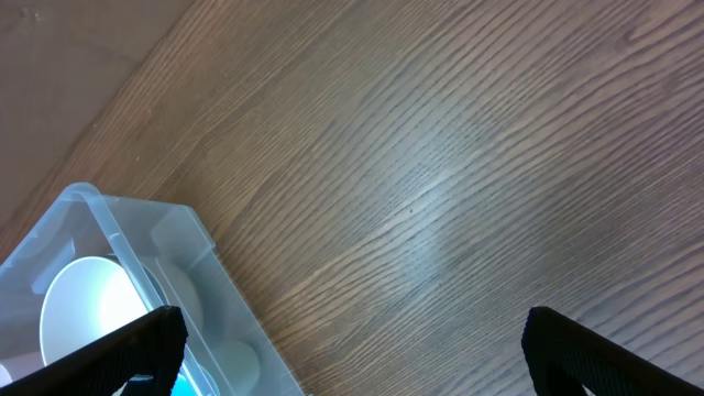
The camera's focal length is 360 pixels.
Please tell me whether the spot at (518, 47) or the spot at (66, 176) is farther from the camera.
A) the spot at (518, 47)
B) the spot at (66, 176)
B
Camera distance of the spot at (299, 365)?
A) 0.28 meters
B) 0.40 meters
B
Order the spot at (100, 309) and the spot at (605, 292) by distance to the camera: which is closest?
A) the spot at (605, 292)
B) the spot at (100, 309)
A
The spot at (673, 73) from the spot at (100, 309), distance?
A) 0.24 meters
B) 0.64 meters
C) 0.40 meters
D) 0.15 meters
B
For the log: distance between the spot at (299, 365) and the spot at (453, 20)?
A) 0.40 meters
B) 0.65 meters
A
